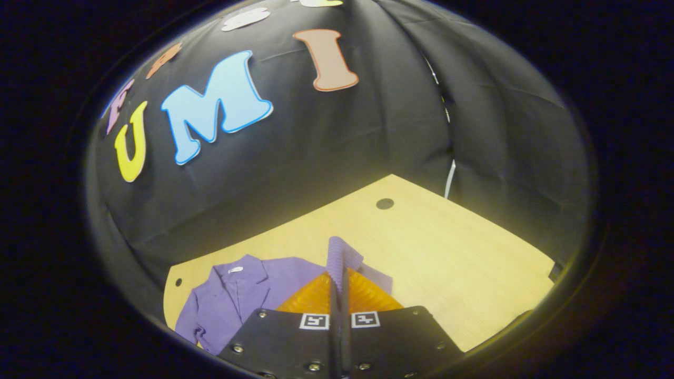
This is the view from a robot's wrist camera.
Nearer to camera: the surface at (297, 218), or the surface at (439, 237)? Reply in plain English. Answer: Should be the surface at (439, 237).
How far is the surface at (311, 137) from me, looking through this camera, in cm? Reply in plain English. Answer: It's roughly 44.4cm from the lens.
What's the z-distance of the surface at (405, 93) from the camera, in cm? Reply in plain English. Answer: Depth: 44.5cm.
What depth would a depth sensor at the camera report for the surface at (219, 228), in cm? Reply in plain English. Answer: Looks like 45.4cm.
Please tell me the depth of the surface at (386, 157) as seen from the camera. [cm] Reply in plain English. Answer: It's roughly 55.6cm from the lens.
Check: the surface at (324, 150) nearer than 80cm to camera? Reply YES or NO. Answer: YES
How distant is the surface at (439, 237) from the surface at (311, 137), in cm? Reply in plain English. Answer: roughly 42.8cm
